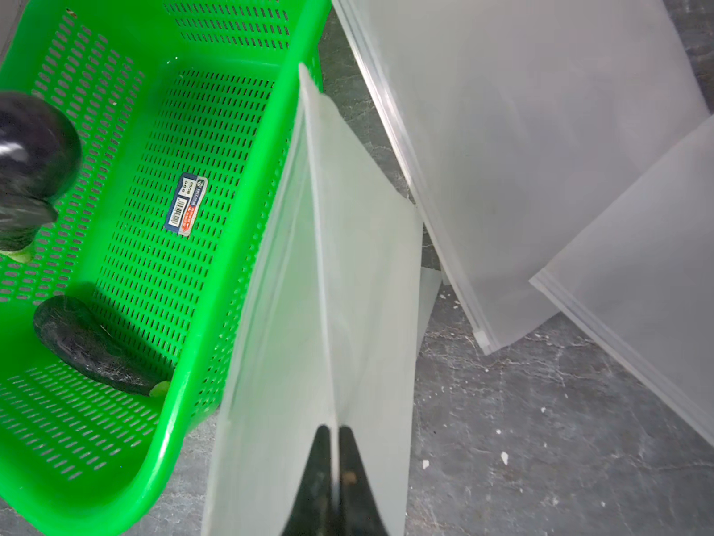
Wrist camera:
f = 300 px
[request] i need the depth for the spot at (x=54, y=346)
(a) 16.8 cm
(b) 24.0 cm
[reply] b
[request] Tell me if the spot at (x=31, y=107) is nearer to the camera than 9 cm.
(a) No
(b) Yes
[reply] a
[request] Between the spot at (x=147, y=29) and the spot at (x=235, y=156), how far is it?
(a) 7.7 cm
(b) 15.1 cm
(c) 3.9 cm
[reply] b
[request] The spot at (x=147, y=29) — depth?
(a) 54.4 cm
(b) 106.0 cm
(c) 206.5 cm
(d) 27.9 cm
[reply] d
[request] What depth would a depth sensor at the camera report for the spot at (x=622, y=69)?
(a) 17.9 cm
(b) 33.7 cm
(c) 9.5 cm
[reply] a
[request] Which sits closer to the camera, the spot at (x=616, y=350) or the spot at (x=235, y=156), in this frame?
(a) the spot at (x=235, y=156)
(b) the spot at (x=616, y=350)
[reply] b
[request] Could you estimate how far the spot at (x=269, y=77) is from the camera?
(a) 56.2 cm
(b) 27.7 cm
[reply] b
